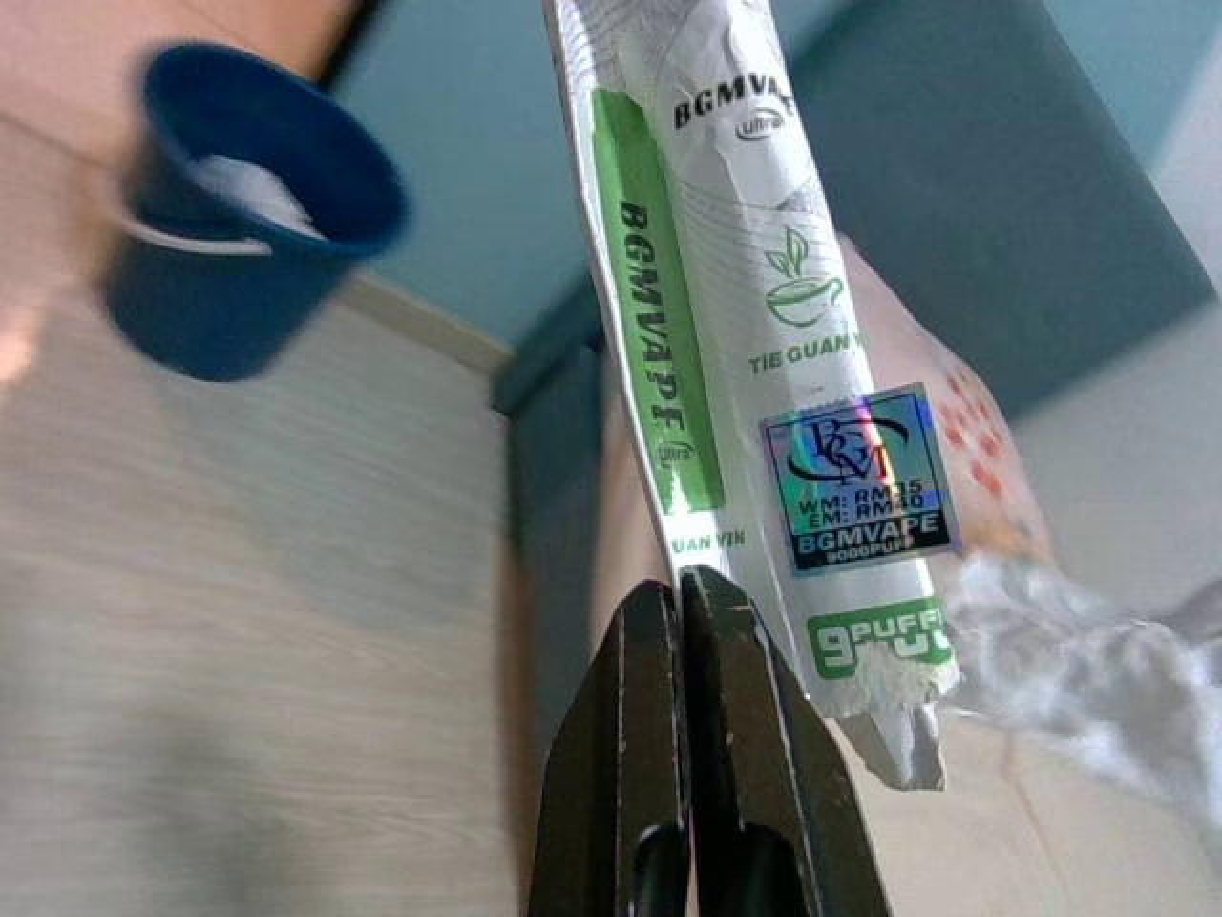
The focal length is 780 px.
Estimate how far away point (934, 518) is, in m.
0.114
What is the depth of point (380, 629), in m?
0.898
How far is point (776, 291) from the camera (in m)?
0.127
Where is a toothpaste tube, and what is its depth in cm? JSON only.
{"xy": [795, 478], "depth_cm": 12.1}
